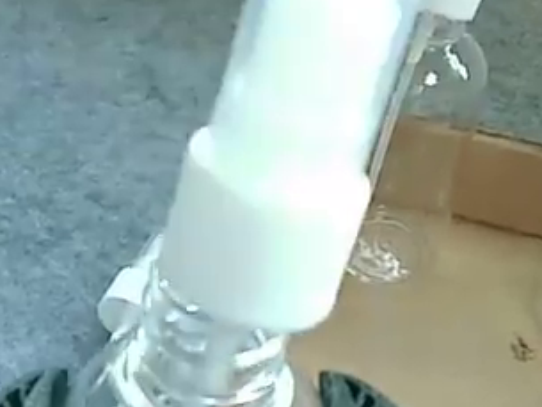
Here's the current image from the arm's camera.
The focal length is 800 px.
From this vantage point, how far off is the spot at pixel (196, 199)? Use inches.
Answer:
3.5 inches
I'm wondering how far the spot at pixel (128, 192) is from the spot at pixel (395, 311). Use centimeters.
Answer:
12.1 centimeters
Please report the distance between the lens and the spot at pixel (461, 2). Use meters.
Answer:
0.230 meters
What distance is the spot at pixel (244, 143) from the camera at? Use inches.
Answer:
3.4 inches
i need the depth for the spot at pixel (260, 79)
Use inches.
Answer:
3.3 inches
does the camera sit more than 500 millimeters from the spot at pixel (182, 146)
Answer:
no
